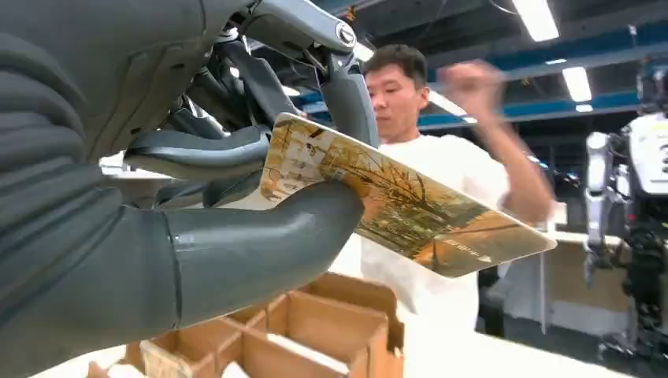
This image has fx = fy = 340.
> How far does the camera sit from the spot at 564,248? I need it in cm. Roughly is fine.
140 cm.
> How far does the camera sit from the spot at 593,146? I need it in cm. Roughly is fine.
110 cm.
> How far does the camera sit from the spot at 643,281? I need it in cm. Roughly is fine.
97 cm.
> How far does the camera sit from the spot at 607,250? I need it in cm. Roughly is fine.
106 cm.
> How far does the camera sit from the spot at 636,264? I need it in cm. Roughly is fine.
98 cm.
> How far does the camera sit from the spot at 610,198? I need it in cm. Roughly is fine.
109 cm.
